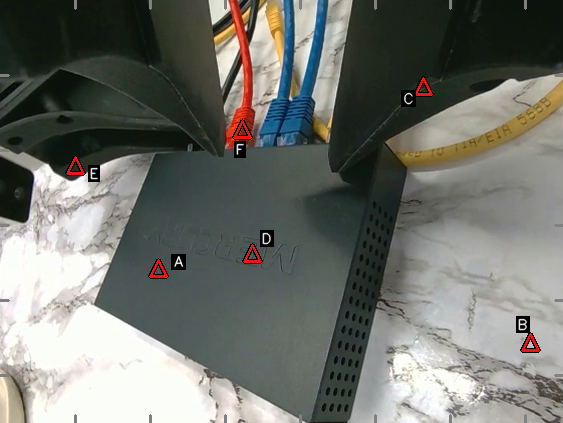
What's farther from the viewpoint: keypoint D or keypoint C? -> keypoint D
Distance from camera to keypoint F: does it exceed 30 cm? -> No.
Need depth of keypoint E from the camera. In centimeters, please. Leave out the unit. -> 26.9
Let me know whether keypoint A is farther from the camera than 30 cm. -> No.
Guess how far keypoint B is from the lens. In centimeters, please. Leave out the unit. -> 11.8
